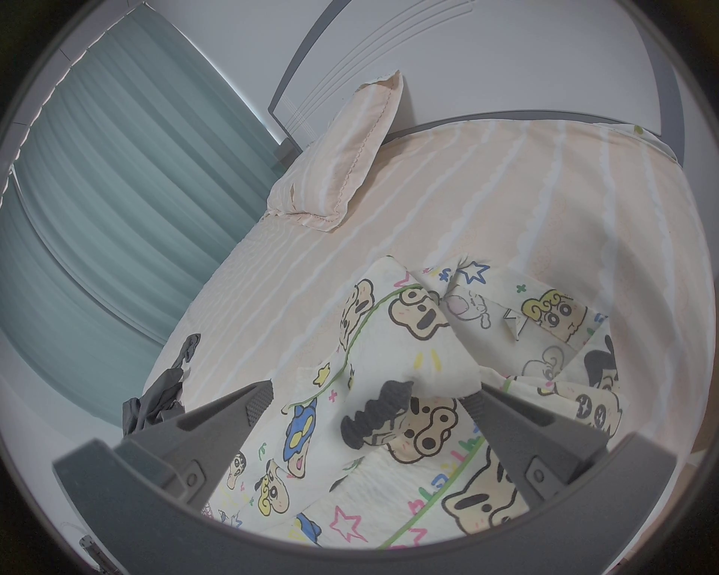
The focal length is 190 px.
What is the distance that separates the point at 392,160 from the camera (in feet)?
1.354

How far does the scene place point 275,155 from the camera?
3.879 feet

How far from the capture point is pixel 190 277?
112.5cm

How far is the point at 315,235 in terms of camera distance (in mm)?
374

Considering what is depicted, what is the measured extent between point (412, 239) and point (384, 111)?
0.374 metres

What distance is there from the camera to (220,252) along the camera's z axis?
120.4 cm

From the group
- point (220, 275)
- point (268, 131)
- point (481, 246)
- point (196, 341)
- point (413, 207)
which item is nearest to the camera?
point (481, 246)

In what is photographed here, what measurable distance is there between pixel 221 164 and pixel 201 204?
0.306m

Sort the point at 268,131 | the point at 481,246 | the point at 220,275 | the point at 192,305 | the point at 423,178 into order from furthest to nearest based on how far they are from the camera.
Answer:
1. the point at 268,131
2. the point at 192,305
3. the point at 220,275
4. the point at 423,178
5. the point at 481,246

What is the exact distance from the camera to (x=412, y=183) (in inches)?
11.75

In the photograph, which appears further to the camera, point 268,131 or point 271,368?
point 268,131

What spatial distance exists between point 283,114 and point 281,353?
1160 millimetres

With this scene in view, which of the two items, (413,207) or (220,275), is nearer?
(413,207)

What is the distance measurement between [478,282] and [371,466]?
0.165m

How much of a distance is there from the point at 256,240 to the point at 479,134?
29.66 inches

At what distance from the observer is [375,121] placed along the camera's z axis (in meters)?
0.353

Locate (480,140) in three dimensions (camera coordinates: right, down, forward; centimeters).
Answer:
(23.2, -28.0, 27.6)

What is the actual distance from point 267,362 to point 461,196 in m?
0.336

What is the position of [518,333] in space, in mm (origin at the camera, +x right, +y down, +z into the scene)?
(110, 32, 109)

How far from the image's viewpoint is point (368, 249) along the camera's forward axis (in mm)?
252

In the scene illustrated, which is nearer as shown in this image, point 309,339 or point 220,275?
point 309,339

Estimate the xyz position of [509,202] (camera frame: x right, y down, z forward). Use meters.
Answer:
(0.171, -0.097, 0.176)

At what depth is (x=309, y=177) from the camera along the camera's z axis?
38.6 centimetres
